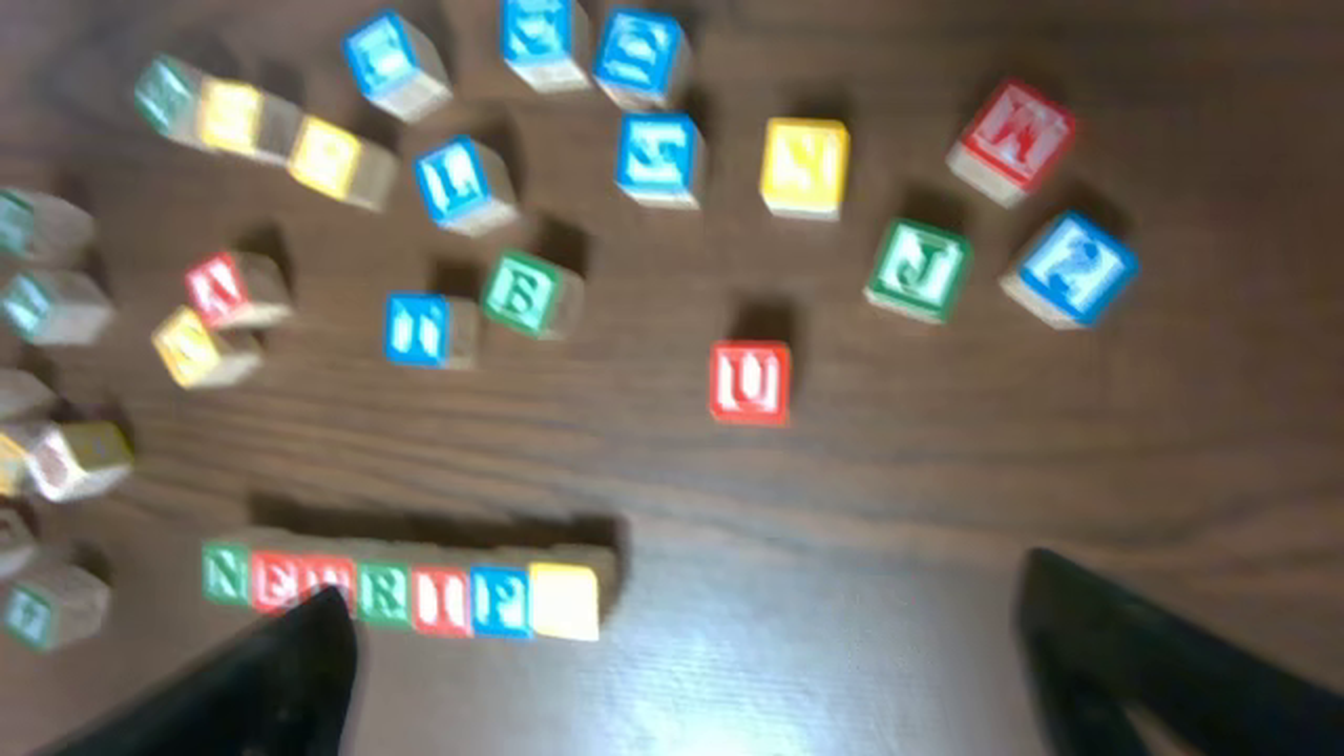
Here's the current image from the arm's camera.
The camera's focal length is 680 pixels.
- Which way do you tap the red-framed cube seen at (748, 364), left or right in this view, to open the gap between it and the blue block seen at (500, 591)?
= right
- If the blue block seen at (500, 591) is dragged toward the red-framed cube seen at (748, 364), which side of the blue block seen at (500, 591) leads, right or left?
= right
